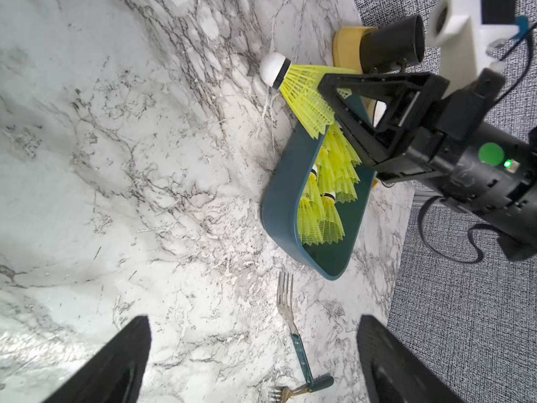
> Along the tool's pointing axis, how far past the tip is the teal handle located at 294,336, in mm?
Approximately 175 millimeters
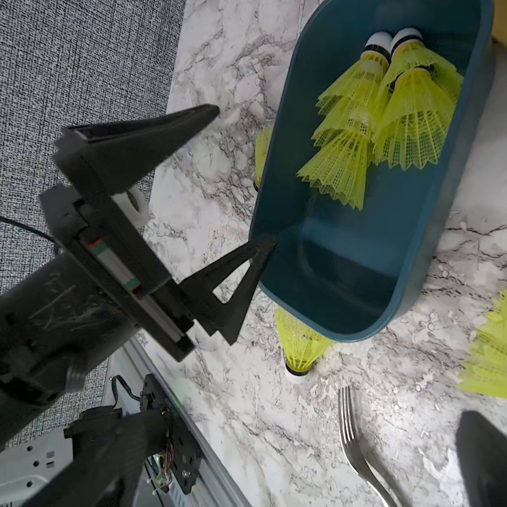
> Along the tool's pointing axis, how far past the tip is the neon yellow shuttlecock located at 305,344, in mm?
Approximately 167 millimeters
